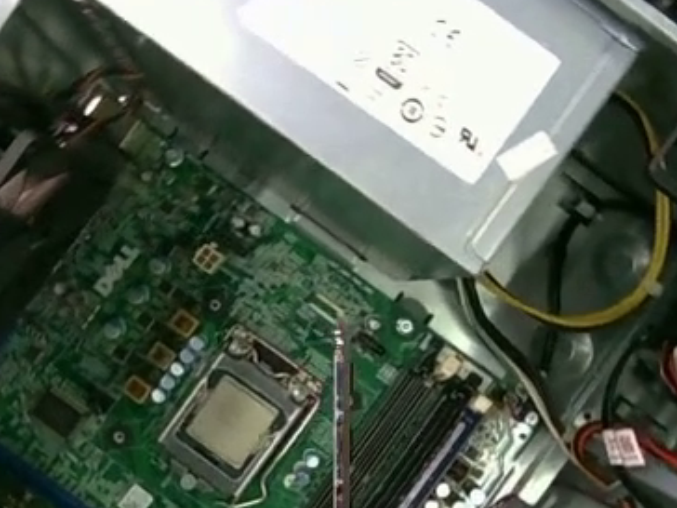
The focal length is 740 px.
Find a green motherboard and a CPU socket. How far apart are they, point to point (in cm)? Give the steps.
Green motherboard: at (136, 451), depth ~ 34.0 cm
CPU socket: at (255, 399), depth ~ 33.6 cm
Gap across the image ~ 6.1 cm
Depth gap = 34.0 - 33.6 = 0.4 cm
Distance = sqrt(gap across the image**2 + depth gap**2) = sqrt(6.1**2 + 0.4**2) = 6.1 cm
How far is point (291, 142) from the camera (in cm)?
20.3
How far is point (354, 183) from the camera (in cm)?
20.1
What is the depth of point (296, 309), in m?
0.343
